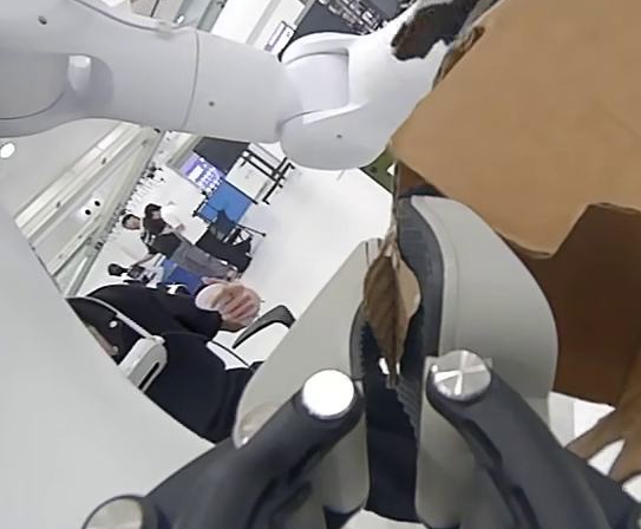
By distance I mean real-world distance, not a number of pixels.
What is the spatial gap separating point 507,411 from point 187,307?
121.7 cm

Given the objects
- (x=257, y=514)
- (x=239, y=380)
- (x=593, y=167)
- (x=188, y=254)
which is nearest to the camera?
(x=257, y=514)

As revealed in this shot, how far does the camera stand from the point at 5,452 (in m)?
0.321

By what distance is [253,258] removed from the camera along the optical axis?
4700 mm

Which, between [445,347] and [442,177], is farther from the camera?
[442,177]

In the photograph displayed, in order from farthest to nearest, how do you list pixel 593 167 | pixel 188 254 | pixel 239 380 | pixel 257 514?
pixel 188 254 > pixel 239 380 > pixel 593 167 > pixel 257 514

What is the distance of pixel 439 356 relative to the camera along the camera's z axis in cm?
9.3

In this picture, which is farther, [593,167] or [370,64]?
[370,64]

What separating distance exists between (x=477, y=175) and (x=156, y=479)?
32.4 cm

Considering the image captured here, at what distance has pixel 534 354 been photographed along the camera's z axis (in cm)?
9.3

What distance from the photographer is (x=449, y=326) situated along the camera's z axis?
0.093 m

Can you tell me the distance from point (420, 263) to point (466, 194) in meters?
0.021

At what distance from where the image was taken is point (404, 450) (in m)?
1.003

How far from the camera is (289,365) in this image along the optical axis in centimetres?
9.7

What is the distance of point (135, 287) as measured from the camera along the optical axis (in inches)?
50.80

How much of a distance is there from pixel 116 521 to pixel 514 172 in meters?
0.090

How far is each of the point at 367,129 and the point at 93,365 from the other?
0.901 ft

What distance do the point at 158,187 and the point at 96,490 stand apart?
4.732m

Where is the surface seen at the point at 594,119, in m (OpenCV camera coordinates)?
(0.057, -0.031, 0.111)

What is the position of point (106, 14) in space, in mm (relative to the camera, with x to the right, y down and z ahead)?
(-162, -190, 446)

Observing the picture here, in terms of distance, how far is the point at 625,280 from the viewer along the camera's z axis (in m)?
0.157

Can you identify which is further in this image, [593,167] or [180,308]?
[180,308]

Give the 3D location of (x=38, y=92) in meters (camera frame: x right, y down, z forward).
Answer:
(-0.212, -0.130, 0.453)
